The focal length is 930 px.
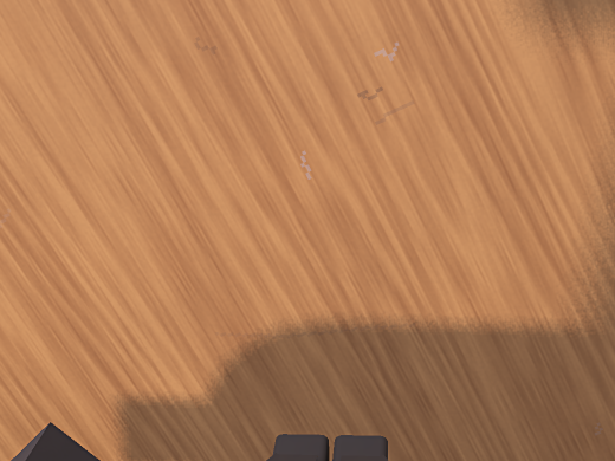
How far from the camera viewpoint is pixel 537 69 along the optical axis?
0.16m

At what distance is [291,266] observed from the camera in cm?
18.3

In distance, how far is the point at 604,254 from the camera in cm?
17.6

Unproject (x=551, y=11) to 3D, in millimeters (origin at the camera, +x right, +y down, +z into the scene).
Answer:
(43, -38, 160)

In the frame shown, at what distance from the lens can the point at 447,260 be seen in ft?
0.59

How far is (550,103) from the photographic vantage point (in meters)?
0.17

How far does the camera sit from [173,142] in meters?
0.18

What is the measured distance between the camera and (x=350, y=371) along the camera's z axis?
0.19 m

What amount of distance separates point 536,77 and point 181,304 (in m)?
0.08

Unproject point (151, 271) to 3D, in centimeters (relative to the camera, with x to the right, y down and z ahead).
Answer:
(-3.1, 0.8, 18.7)

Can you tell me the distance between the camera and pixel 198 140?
176 millimetres

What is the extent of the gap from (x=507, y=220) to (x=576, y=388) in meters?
0.04

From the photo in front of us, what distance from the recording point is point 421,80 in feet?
0.55

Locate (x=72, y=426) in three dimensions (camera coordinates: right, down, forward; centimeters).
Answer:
(-5.0, 4.2, 20.3)
